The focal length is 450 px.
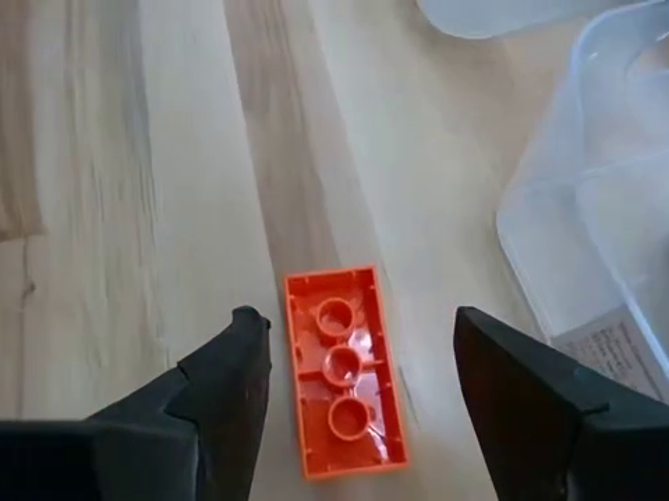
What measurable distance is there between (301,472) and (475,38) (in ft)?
0.690

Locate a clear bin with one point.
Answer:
(643, 209)

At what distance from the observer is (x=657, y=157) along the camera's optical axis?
0.201 meters

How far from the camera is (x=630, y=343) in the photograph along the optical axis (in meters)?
0.122

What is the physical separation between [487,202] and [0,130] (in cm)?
22.1

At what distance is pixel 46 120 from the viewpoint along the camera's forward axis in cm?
20.6

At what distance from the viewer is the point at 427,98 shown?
21.3 centimetres

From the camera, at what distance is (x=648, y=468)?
0.169 ft

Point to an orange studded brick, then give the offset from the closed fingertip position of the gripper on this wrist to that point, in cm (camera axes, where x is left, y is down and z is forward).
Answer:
(342,369), offset (0.4, 1.8, 3.6)

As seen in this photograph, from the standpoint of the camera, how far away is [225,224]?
186 millimetres

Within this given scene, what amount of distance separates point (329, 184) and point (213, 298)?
6.8 cm

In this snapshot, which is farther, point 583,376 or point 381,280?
point 381,280

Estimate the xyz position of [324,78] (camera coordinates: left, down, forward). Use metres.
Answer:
(0.005, -0.082, 0.217)

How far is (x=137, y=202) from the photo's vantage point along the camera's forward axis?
0.622ft

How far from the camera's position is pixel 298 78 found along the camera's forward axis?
0.217 m

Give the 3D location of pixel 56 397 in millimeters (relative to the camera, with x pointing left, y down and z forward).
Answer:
(100, 53, 159)

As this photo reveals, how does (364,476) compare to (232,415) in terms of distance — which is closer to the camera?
(232,415)

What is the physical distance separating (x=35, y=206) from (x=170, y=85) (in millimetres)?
82

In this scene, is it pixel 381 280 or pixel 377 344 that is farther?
pixel 381 280
